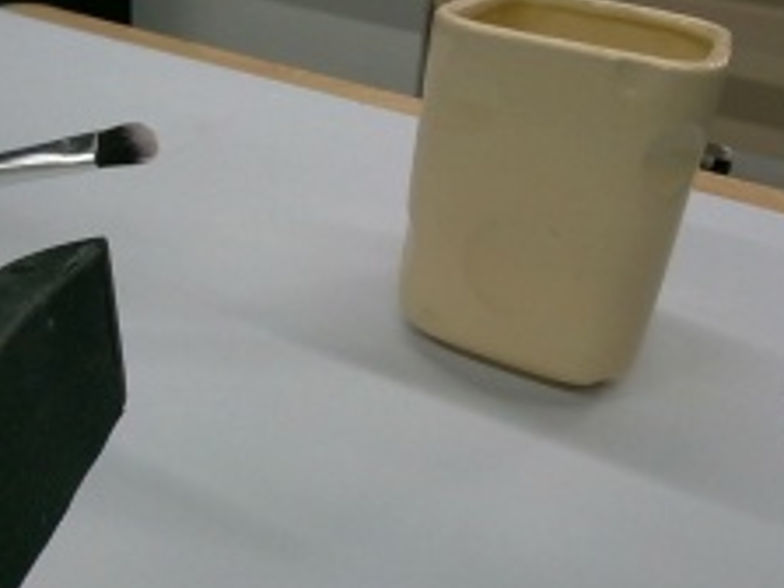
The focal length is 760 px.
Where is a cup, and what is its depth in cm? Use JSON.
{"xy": [572, 78], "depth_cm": 19.8}
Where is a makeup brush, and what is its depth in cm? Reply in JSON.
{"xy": [124, 145], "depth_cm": 17.9}
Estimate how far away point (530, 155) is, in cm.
21.0
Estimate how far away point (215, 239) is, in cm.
30.6
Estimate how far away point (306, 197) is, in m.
0.35
